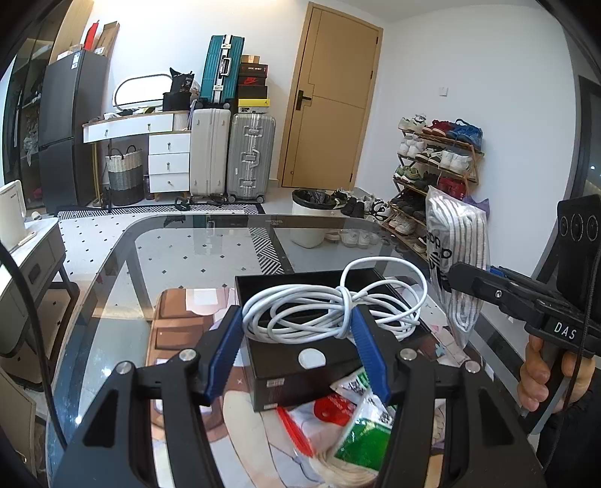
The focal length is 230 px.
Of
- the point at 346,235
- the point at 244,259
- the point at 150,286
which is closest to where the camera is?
the point at 150,286

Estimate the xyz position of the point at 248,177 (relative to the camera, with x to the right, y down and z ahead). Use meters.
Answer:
(-0.387, -0.558, 1.710)

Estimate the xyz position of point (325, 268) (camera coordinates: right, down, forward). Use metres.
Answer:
(0.050, 0.036, 0.423)

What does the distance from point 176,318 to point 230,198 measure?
1661mm

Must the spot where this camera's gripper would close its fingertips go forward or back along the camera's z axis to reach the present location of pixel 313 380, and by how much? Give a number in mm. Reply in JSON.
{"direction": "forward", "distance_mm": 24}

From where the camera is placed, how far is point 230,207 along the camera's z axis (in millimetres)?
1696

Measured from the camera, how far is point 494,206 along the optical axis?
3.503ft

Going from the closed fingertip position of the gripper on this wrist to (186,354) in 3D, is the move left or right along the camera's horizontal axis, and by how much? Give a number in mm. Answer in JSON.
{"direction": "left", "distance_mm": 40}

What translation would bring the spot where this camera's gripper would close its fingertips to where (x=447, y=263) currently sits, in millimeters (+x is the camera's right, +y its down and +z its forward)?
(103, -25, 4)

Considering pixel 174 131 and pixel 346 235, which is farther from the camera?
pixel 174 131

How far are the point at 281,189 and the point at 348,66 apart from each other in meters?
1.54

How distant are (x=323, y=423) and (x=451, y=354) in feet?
0.76

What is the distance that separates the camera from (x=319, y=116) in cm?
204.1

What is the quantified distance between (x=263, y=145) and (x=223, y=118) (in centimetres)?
37.9

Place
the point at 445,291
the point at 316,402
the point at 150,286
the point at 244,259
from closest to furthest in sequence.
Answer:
the point at 445,291 → the point at 316,402 → the point at 150,286 → the point at 244,259

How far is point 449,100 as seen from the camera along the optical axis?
121.5 cm

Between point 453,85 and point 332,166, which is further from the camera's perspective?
point 332,166

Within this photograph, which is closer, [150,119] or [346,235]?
[346,235]

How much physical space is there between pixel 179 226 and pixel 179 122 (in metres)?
1.39

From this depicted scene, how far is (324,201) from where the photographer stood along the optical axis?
1.36 meters

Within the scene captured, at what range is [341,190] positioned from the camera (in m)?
2.50

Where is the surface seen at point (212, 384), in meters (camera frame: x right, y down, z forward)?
(-0.029, 0.045, 0.063)

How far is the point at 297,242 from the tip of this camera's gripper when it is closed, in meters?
0.37

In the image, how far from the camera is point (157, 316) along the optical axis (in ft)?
0.77

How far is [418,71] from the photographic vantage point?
1384 millimetres

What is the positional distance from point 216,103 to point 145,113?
0.56 m

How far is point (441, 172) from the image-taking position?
1292mm
